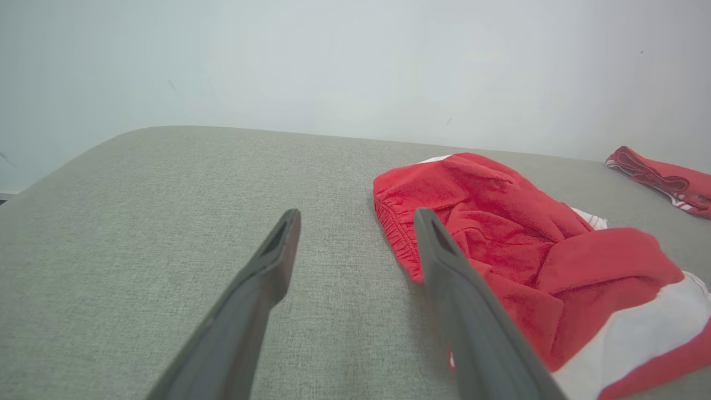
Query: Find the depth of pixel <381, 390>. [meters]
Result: 0.164 m.
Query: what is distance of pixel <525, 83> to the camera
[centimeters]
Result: 62.1 cm.
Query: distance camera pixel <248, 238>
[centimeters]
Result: 24.2 cm.
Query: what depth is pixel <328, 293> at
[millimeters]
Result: 208 mm.
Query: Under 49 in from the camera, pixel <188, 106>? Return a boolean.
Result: True
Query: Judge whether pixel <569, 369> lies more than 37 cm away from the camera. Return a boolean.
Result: False
